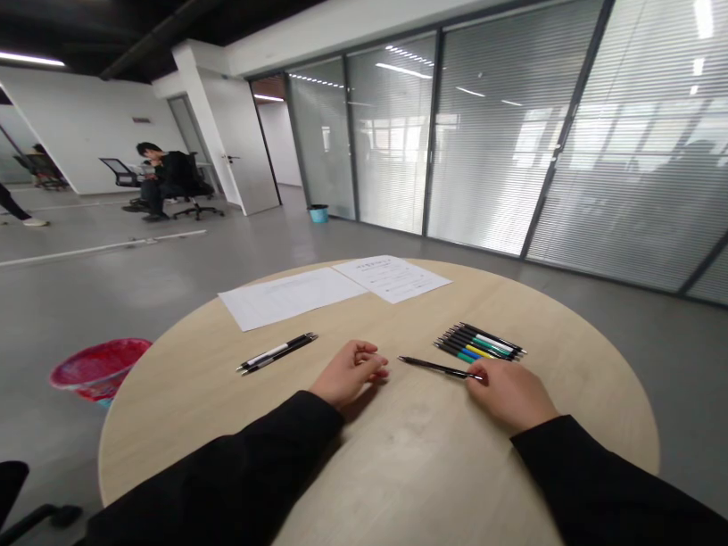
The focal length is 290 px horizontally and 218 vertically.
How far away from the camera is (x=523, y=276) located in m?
2.345

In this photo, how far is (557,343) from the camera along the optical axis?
19.90 inches

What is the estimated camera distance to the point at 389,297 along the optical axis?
2.268ft

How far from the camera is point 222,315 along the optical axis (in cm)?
65.5

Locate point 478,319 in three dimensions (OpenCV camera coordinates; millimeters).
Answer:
(253, 137, 601)

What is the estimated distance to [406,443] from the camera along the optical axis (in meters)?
0.346

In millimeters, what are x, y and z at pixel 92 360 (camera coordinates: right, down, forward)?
(-1081, 468, 1287)

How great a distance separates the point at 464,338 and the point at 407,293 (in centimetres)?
21.9

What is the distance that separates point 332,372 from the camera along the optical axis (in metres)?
0.386

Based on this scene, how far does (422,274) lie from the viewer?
807 mm

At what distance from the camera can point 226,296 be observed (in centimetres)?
73.9

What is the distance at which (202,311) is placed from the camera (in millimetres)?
668

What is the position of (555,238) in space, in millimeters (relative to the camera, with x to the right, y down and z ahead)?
(2081, -495, 2871)
